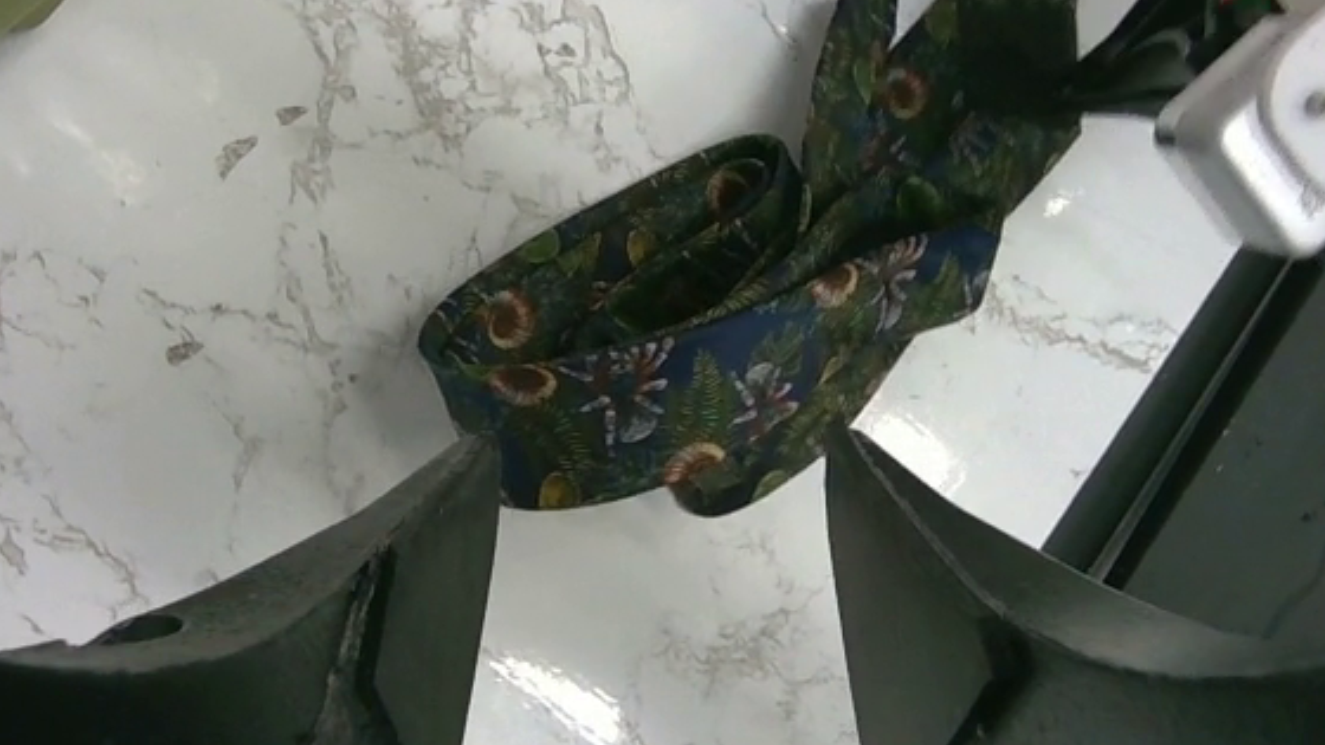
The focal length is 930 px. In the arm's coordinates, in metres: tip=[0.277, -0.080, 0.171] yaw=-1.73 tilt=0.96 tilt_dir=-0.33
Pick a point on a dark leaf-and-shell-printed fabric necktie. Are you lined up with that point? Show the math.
Dark leaf-and-shell-printed fabric necktie: pixel (680, 341)
Spot straight below the gripper: (578, 435)
Gap right in the picture ≈ 0.024 m
Gap up in the picture ≈ 0.024 m
Picture right, in the arm's axes = (cos(yaw), sin(yaw)) = (cos(-1.73), sin(-1.73)) = (-0.159, -0.987)
Picture up, in the arm's axes = (-sin(yaw), cos(yaw)) = (0.987, -0.159)
Move = gap right × picture right + gap up × picture up = 0.024 × (-0.159, -0.987) + 0.024 × (0.987, -0.159) = (0.020, -0.028) m
New position = tip + move = (0.277, -0.080) + (0.020, -0.028) = (0.297, -0.108) m
Length of the move = √(0.020² + (-0.028)²) = 0.034 m
Lined up (within 0.02 m)? 0.034 ≥ 0.02, so no
